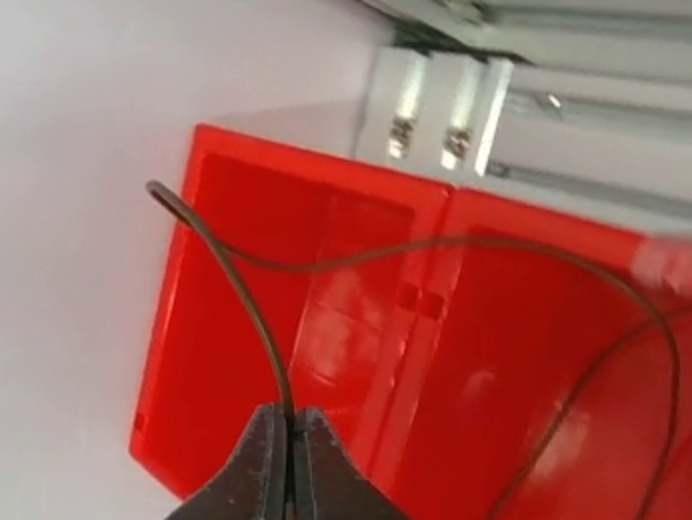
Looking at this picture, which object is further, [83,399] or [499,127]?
[499,127]

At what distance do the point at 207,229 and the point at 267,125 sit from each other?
57 millimetres

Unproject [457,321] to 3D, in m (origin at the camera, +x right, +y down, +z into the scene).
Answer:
(0.032, 0.018, 0.232)

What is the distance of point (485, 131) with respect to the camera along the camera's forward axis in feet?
1.110

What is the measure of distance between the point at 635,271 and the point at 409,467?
9.2 cm

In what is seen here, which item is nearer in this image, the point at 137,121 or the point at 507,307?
the point at 507,307

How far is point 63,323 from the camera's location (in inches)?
11.10

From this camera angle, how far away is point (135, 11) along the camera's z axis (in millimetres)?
277

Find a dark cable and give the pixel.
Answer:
(251, 305)

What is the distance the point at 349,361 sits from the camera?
32.6 centimetres

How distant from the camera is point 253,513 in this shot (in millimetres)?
91

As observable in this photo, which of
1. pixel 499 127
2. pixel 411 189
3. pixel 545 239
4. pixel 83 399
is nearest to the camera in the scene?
pixel 545 239

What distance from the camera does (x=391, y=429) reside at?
0.788 ft

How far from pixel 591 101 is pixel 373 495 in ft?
0.826

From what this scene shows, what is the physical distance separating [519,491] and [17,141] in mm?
210

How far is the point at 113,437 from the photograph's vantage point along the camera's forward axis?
0.309 m

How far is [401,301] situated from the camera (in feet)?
0.793

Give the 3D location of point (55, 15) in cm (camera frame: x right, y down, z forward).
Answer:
(-9.5, -7.9, 25.6)
